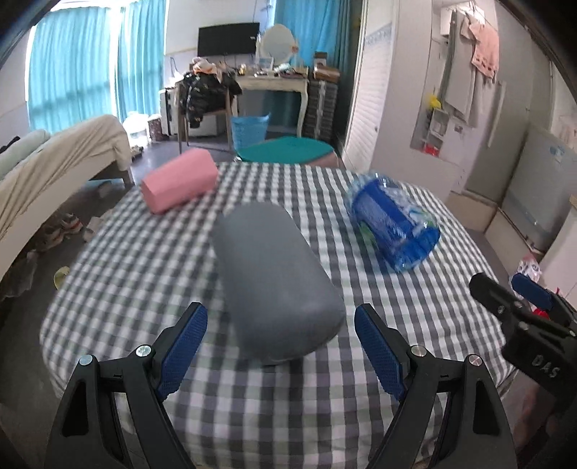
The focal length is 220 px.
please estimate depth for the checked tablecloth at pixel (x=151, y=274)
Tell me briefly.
That's 190 millimetres.

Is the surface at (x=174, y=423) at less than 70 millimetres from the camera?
nope

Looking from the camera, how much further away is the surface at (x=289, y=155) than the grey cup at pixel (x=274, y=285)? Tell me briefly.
Something like 447 millimetres.

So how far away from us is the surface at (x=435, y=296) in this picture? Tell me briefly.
Its depth is about 194 millimetres.

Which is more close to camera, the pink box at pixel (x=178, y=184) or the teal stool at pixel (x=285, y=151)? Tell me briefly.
The nearer one is the pink box.

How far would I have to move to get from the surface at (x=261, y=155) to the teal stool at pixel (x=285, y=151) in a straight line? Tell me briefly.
Somewhere around 77 millimetres.

